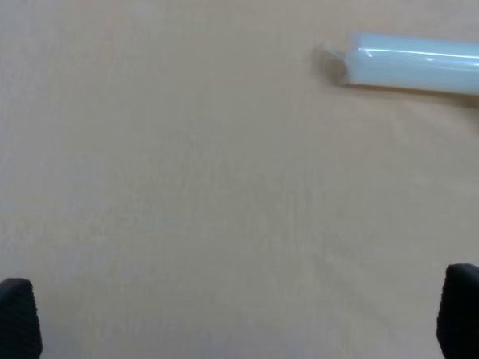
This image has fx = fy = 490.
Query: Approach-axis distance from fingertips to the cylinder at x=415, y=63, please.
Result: The cylinder at x=415, y=63: 36.0 cm.
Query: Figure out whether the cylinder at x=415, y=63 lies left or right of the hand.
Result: Should be right.
